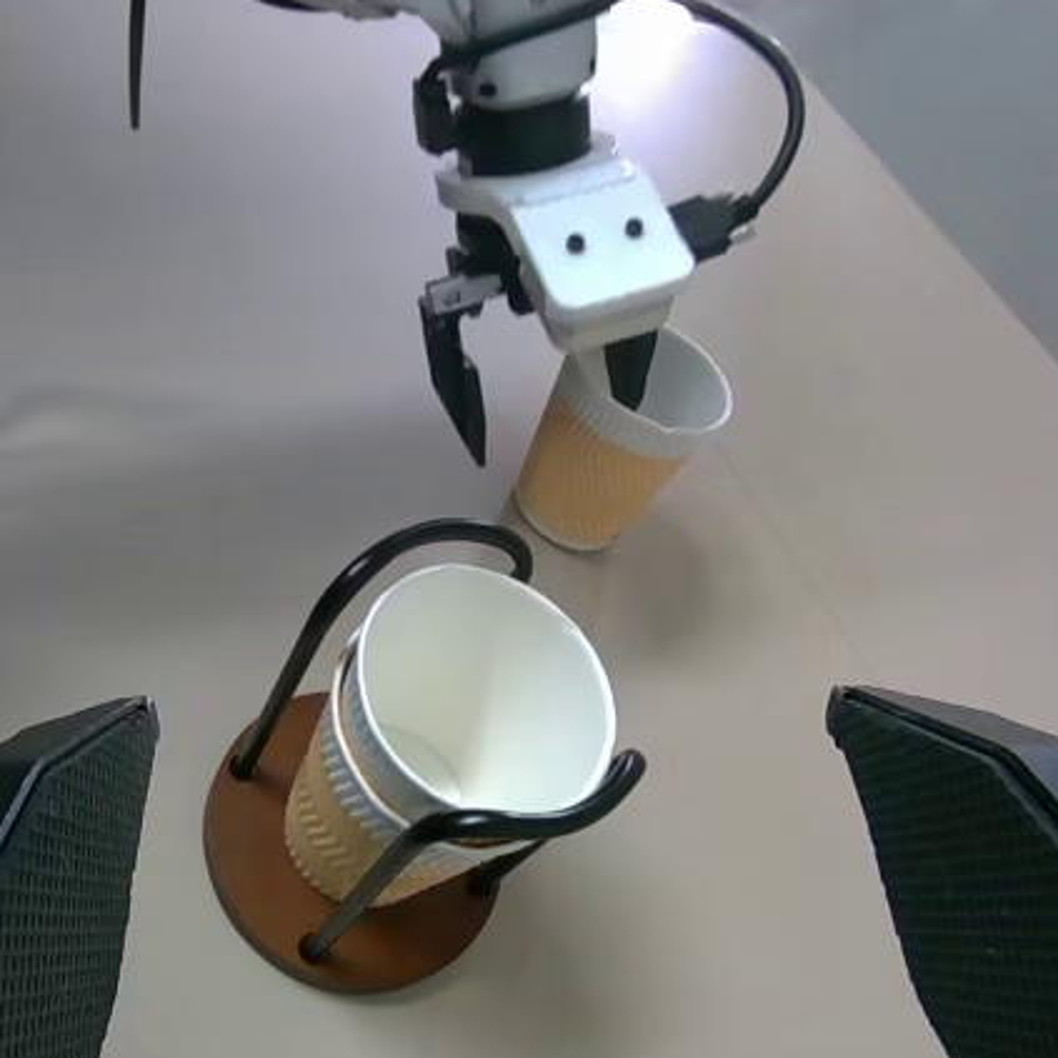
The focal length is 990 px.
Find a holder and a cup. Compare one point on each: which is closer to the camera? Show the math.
Holder: at (346, 946), depth ≈ 31.6 cm
Cup: at (596, 463), depth ≈ 40.6 cm
Comparison: 31.6 < 40.6
Closer: holder
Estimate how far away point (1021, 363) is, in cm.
70.8
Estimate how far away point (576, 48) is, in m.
0.314
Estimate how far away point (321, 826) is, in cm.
29.2
